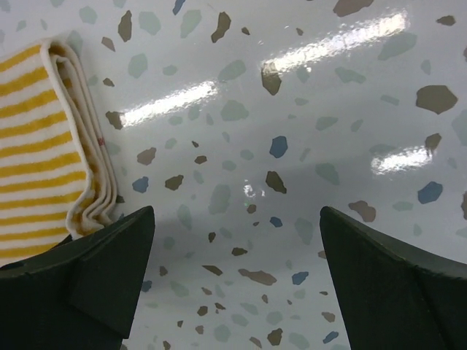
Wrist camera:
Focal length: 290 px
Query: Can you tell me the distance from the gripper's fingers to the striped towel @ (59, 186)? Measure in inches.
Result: 7.1
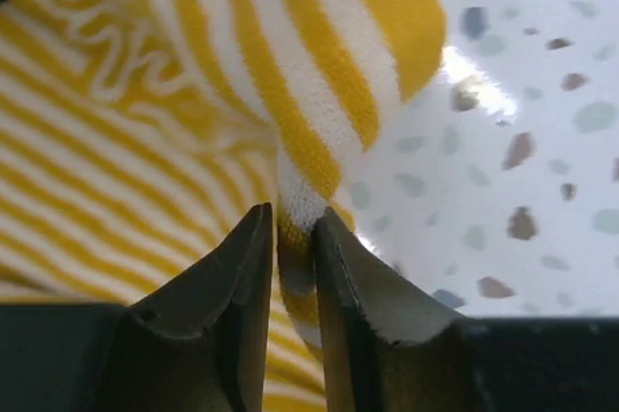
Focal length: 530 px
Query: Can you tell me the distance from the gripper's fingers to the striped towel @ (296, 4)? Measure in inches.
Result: 2.9
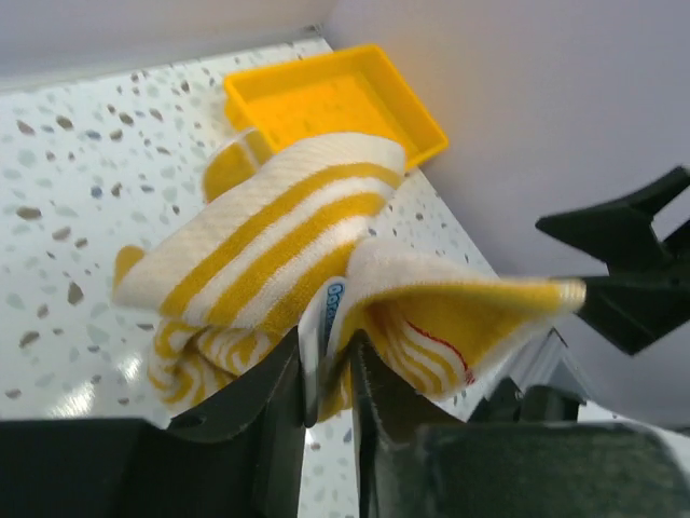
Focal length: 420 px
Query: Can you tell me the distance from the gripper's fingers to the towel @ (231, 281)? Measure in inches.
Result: 1.5
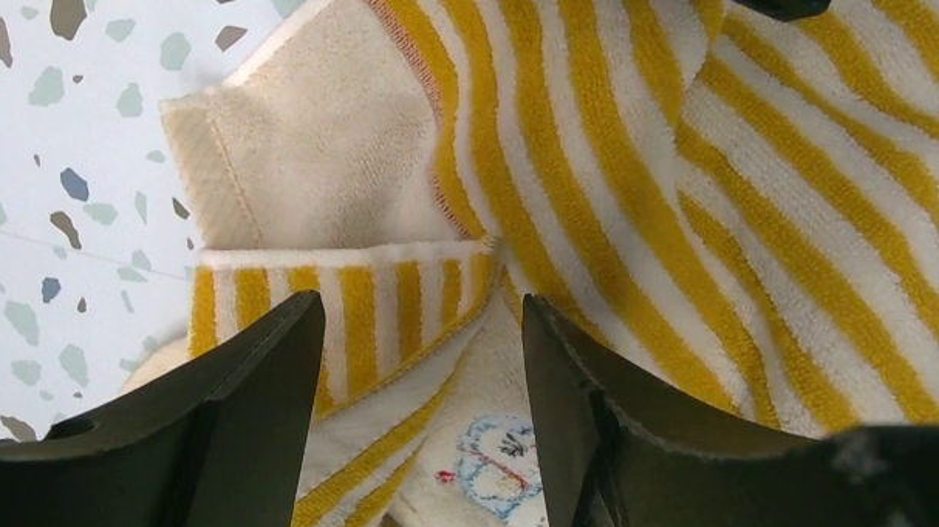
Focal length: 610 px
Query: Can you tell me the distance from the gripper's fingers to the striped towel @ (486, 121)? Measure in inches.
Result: 2.1
